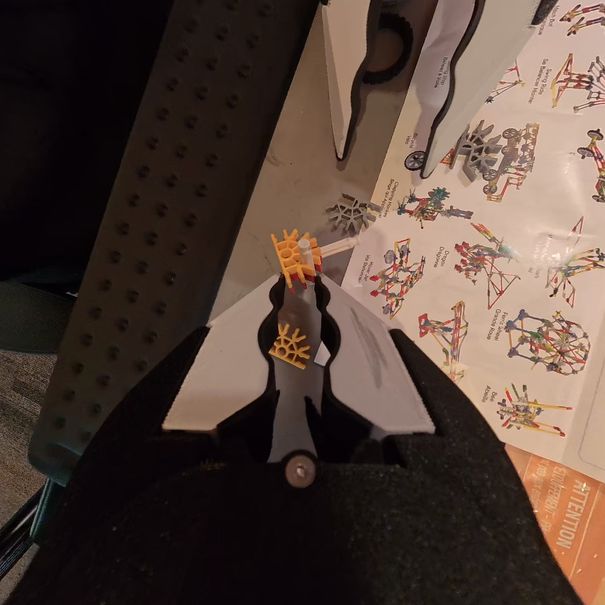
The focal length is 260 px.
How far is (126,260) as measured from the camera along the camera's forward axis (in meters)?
0.19

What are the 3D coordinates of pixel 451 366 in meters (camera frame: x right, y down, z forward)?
(0.090, 0.039, 0.156)

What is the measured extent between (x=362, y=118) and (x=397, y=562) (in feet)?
0.74

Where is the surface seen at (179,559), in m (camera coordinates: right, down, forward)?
(-0.019, 0.040, 0.040)

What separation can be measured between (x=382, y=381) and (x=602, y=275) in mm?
164

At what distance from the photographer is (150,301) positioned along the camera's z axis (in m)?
0.18

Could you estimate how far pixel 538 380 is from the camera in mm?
144

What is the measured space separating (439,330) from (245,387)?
5.29 inches

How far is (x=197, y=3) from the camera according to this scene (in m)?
0.19

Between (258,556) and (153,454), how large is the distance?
0.104 feet

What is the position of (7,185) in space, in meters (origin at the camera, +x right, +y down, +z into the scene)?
(-0.187, -0.074, 0.167)

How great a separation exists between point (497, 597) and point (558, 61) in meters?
0.26

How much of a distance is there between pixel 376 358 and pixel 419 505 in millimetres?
42

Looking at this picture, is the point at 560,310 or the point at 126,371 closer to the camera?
the point at 560,310

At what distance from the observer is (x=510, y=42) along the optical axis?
0.10 m

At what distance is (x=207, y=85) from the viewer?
0.605 feet

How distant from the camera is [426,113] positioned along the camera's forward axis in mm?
177

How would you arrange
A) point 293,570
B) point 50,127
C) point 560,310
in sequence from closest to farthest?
point 293,570 → point 560,310 → point 50,127

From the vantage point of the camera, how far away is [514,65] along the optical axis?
0.17 m

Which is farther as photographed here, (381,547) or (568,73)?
(568,73)

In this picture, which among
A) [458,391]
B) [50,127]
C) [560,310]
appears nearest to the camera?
[458,391]

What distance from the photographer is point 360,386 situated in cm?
7.4
